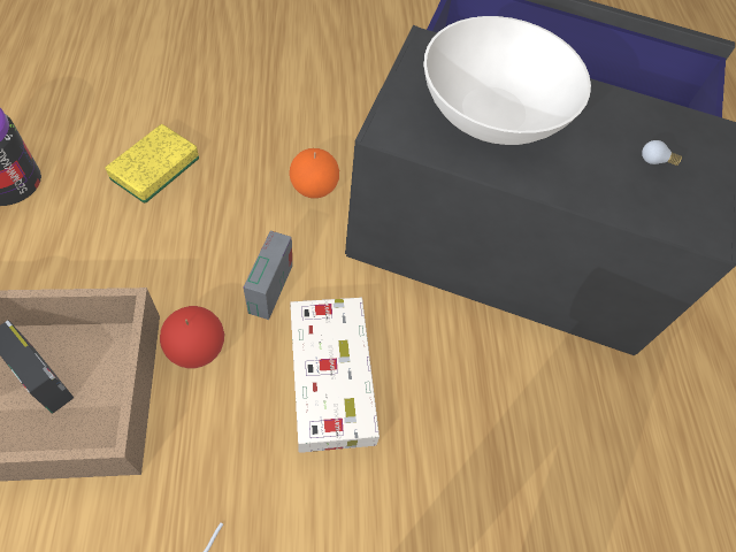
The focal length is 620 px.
Camera distance of the box at (x=268, y=275)? Use mm.

763 millimeters

If you stretched a string from the sponge at (x=152, y=163) straight to point (x=528, y=438), how long would it be? Use mm.

636 millimeters

Check: point (x=643, y=8) nearer than 3000 millimeters to camera? Return a boolean.

True

Say whether the sponge at (x=152, y=163) sits closer to the lens than point (x=528, y=438) does. Return a boolean.

False

Along the viewing direction, how far away is point (x=37, y=178)? Use mm.

877 millimeters

Tell me how much more distant point (x=307, y=191) is than point (x=556, y=87). Use mm.

171 millimeters

does point (x=304, y=86) sit further than 600 millimeters away from the lens
Return a boolean.

True

